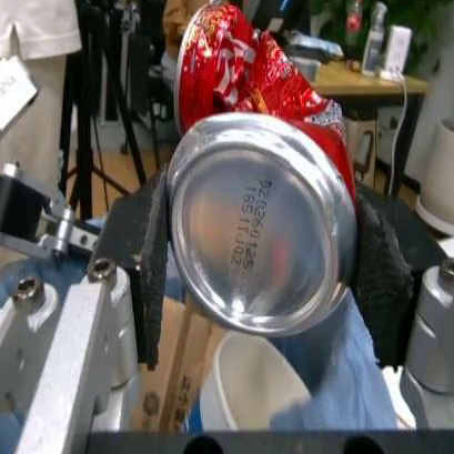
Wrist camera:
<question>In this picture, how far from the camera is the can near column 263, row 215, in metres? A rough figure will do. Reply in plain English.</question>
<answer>The can near column 263, row 215 sits 0.12 m from the camera.</answer>
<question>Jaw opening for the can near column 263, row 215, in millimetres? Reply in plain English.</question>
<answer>To fit around the can near column 263, row 215, the fingers should spread 61 mm.</answer>
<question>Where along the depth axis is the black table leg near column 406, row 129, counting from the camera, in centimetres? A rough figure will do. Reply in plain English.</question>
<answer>The black table leg near column 406, row 129 has a depth from the camera of 158 cm.</answer>
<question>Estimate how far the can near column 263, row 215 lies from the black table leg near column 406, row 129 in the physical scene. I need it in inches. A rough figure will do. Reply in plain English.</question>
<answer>Going straight from the black table leg near column 406, row 129 to the can near column 263, row 215 covers 67 in.</answer>
